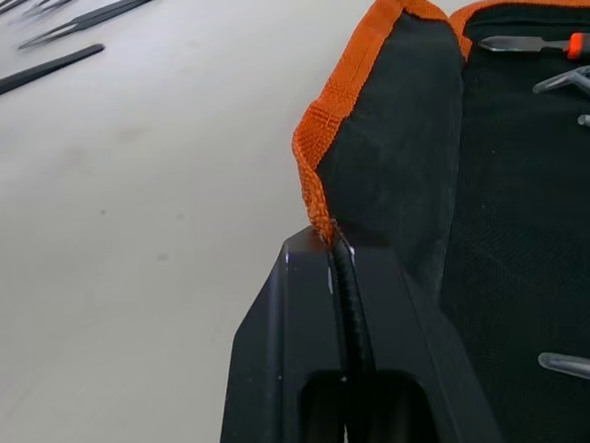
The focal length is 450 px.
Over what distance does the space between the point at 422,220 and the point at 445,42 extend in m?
0.09

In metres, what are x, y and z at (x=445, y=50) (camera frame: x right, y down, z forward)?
(0.058, -0.066, 0.173)

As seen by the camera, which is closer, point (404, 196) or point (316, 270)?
point (316, 270)

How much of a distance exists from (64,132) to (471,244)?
0.17 metres

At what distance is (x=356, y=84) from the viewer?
5.38 inches

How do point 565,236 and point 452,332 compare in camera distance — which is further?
point 565,236

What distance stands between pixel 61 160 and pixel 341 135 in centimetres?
11.9

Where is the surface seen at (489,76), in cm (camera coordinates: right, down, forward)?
(8.0, -6.0, 18.4)

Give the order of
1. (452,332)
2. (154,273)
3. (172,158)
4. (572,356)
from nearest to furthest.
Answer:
(452,332)
(572,356)
(154,273)
(172,158)

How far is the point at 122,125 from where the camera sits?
0.613 ft

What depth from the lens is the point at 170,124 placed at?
0.18 meters

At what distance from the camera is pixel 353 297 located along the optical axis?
68 mm

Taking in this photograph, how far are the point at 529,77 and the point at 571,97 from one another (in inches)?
0.72

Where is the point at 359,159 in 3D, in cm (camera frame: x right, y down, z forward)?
(1.8, -1.7, 12.4)

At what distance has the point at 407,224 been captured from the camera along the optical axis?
12.5 cm

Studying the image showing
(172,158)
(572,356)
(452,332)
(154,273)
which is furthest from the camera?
(172,158)

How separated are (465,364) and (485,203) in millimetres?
90

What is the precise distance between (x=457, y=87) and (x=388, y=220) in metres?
0.08

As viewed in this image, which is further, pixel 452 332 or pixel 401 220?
pixel 401 220

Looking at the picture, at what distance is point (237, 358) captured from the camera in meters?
0.06

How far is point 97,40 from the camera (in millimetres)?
244

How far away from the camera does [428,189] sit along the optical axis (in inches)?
5.30

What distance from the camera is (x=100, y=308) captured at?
127mm
